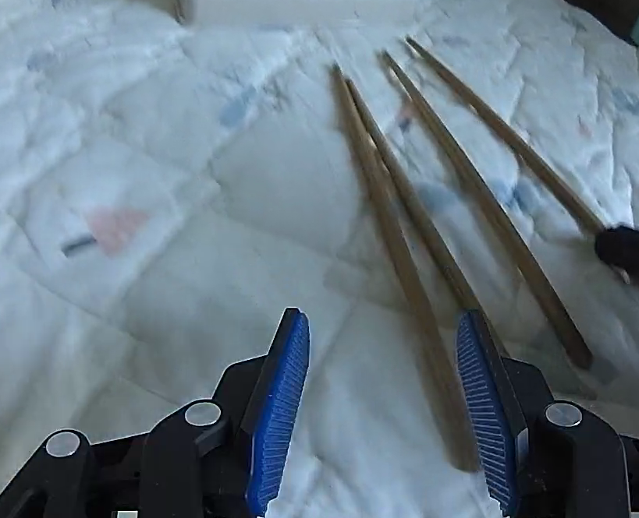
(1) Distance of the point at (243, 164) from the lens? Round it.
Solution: Roughly 9 inches.
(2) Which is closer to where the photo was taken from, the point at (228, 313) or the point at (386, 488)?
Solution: The point at (386, 488).
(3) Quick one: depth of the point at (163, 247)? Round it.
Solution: Roughly 7 inches.
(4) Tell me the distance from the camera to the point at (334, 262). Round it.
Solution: Roughly 7 inches.
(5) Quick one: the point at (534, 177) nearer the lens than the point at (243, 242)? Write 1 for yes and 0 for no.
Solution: 0
